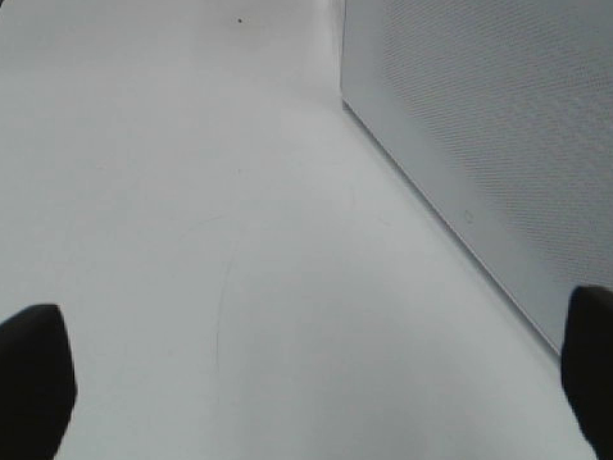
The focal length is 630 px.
Prompt: Work out how far the spot at 240,405 is from the camera's viewpoint.
A: 141.4 centimetres B: 72.8 centimetres C: 37.5 centimetres D: 274.5 centimetres
Response: C

Prompt: Please tell me whether the spot at 155,209 or the spot at 453,394 is farther from the camera.
A: the spot at 155,209 B: the spot at 453,394
Response: A

Prompt: Do you think the spot at 298,346 or the spot at 343,205 is closer to the camera?
A: the spot at 343,205 B: the spot at 298,346
Response: B

Prompt: Depth of the spot at 353,140 from the viewer?
A: 28.8 centimetres B: 93.0 centimetres C: 167.0 centimetres D: 51.7 centimetres
Response: D

